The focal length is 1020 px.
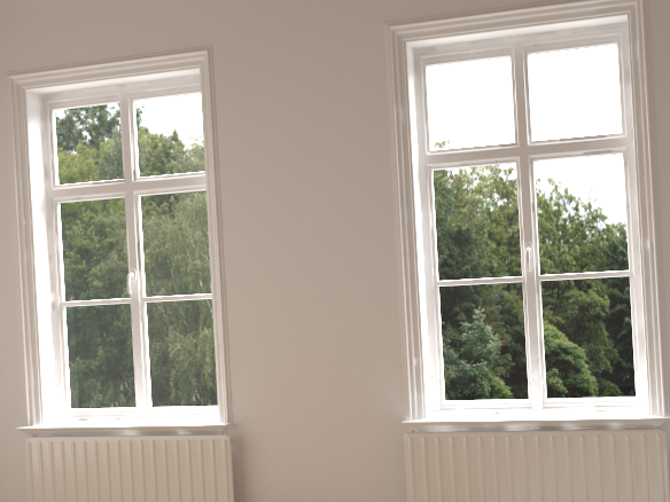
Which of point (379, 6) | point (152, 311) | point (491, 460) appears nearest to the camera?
point (491, 460)

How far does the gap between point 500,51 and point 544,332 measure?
55.3 inches

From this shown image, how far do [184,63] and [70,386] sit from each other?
6.32ft

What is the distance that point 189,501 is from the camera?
5.22m

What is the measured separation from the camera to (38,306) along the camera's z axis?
223 inches

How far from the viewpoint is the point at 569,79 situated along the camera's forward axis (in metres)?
4.93

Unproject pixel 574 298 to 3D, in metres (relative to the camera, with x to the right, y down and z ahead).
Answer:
(1.16, 0.23, 4.90)

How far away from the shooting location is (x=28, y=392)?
5.63 metres

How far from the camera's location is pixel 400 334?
496 cm

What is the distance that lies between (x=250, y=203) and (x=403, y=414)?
1323mm

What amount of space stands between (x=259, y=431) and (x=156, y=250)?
118 centimetres

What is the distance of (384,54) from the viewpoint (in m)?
5.02

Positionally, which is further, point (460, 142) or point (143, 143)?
point (143, 143)

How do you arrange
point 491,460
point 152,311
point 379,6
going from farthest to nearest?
1. point 152,311
2. point 379,6
3. point 491,460

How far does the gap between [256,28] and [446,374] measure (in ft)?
6.58

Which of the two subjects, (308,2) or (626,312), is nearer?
(626,312)

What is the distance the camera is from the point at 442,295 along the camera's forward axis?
511 centimetres

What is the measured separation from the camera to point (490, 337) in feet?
16.5

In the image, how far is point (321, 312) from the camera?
5092mm

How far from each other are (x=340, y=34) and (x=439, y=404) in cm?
191

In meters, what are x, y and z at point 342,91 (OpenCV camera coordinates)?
(0.04, -0.79, 5.08)

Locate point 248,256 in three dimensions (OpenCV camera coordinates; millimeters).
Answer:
(-441, 28, 5227)

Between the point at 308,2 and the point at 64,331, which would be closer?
the point at 308,2
